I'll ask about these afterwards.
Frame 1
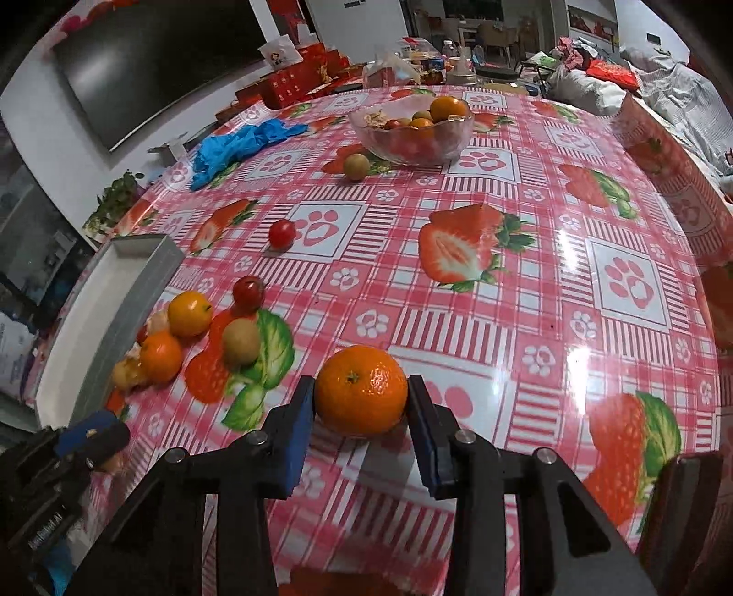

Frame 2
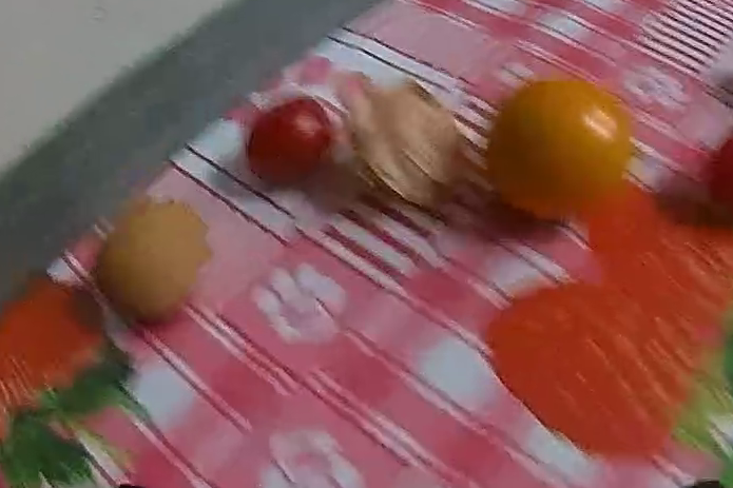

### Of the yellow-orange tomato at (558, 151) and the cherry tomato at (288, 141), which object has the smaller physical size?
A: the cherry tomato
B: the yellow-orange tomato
A

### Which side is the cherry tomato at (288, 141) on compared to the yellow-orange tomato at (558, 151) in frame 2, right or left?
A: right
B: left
B

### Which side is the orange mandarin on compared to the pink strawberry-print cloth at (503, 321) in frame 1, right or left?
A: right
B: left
B

